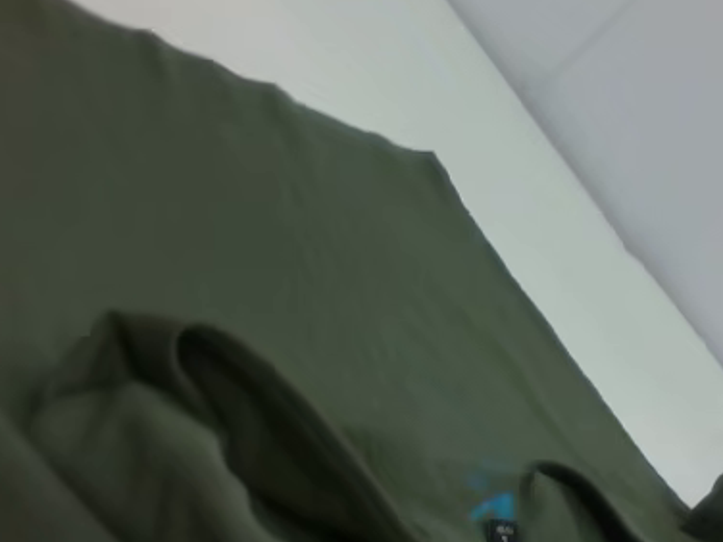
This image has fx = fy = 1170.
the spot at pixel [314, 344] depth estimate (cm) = 45
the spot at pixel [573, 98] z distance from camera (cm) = 112
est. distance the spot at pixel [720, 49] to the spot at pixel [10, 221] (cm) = 82
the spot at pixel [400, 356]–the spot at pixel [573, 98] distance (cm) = 68
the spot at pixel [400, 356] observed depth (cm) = 50
